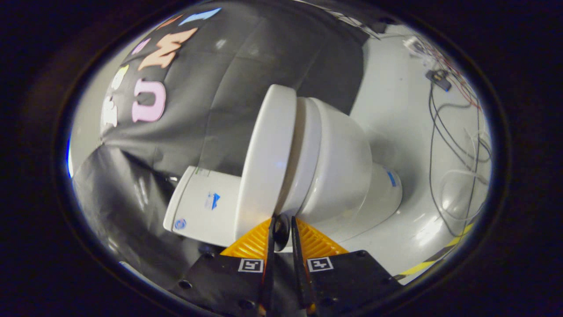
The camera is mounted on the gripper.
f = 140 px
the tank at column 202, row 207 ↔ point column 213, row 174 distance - 0.172 m
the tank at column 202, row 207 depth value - 0.420 m
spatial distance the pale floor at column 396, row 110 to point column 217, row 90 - 0.763 m
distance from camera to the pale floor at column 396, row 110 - 0.392 m
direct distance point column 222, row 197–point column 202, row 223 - 0.135 m
